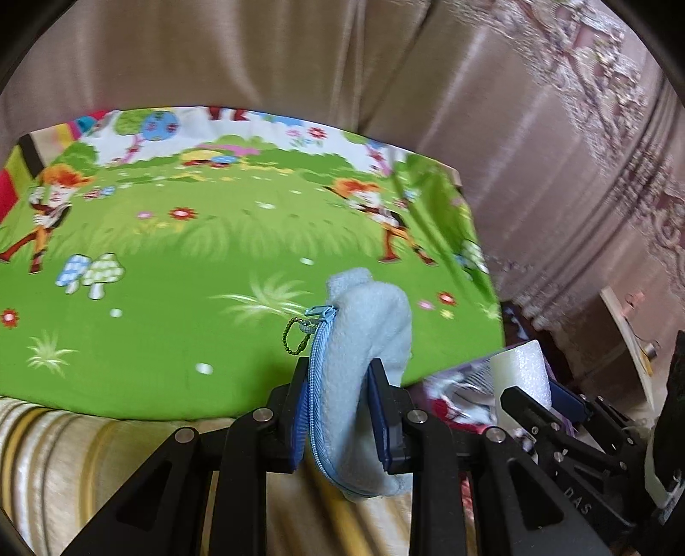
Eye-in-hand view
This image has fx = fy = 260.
please estimate depth for point (150, 330)
In inches, please. Leave out the unit.

7.9

Point (414, 244) or point (364, 366): which one is farther away from the camera?

point (414, 244)

quick q: point (508, 333) farther from cam than point (397, 346)?

Yes

What is the distance between the camera and point (241, 110), in inches? Leave out the unit.

19.1

How far is point (508, 333) from point (150, 330), in inches? Leave out the unit.

71.5

